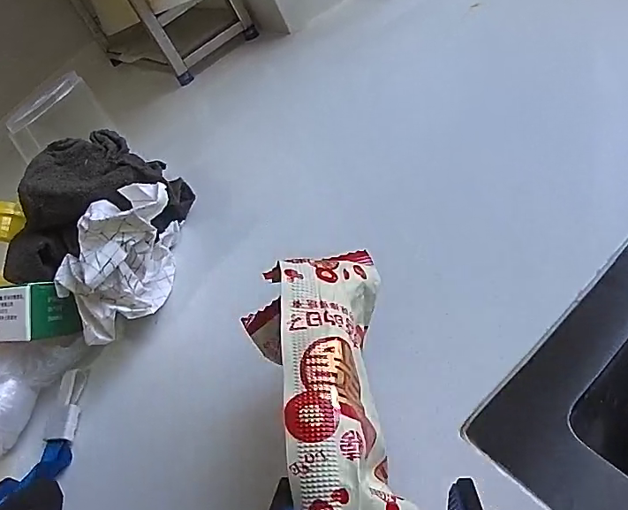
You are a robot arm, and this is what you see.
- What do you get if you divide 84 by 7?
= Dividing 84 by 7 gives 12.
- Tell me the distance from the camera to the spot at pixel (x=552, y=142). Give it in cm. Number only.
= 23.3
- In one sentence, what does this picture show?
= A gripper's view of a pale surface with a printed packet between its jaws, a heap of dark cloth, crumpled paper and other items on the left, and part of a black fixture on the right.
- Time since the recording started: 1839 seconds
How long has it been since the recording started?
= 1839 seconds
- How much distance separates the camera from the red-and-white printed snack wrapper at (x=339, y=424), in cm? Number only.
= 10.9
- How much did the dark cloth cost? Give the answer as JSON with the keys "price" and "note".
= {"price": null, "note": "The photo can't show what the cloth cost."}
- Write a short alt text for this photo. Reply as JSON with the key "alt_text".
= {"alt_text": "A red and cream wrapper at a gripper on a pale surface, with dark cloth and crumpled paper to the left"}
